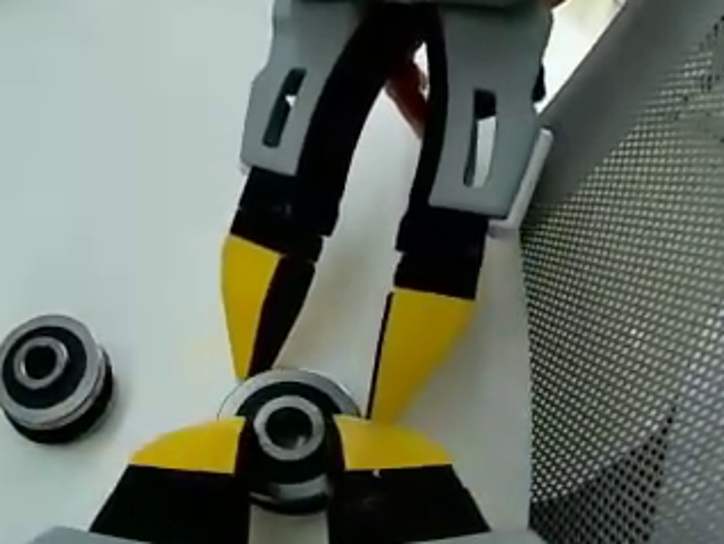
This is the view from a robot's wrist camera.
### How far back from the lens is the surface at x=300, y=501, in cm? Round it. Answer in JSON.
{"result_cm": 12}

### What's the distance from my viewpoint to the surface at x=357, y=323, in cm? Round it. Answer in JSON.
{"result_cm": 18}

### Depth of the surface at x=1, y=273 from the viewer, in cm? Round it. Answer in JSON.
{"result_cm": 17}

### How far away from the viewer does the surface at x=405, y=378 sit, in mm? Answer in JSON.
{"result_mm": 133}

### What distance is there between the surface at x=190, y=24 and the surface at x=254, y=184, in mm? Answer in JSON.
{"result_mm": 281}

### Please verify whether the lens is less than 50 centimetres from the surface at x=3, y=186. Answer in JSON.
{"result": true}

